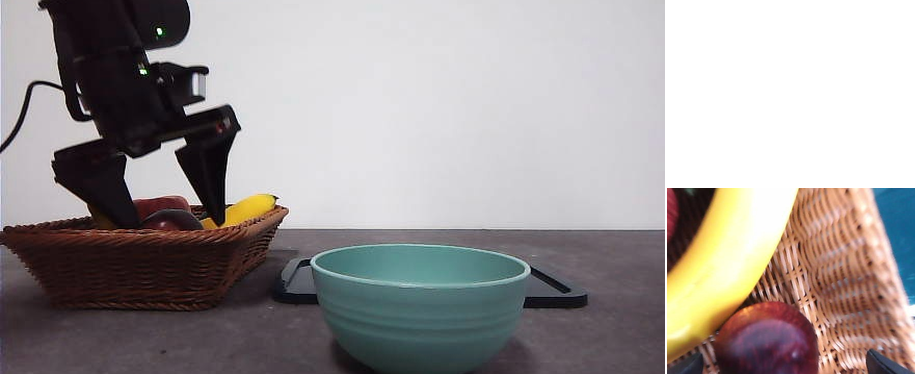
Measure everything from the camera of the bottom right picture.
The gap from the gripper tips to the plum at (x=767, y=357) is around 1.6 cm.
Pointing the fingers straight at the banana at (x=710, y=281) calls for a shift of 3.9 cm left and 3.9 cm up.
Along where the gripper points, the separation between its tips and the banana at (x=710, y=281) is 1.1 cm.
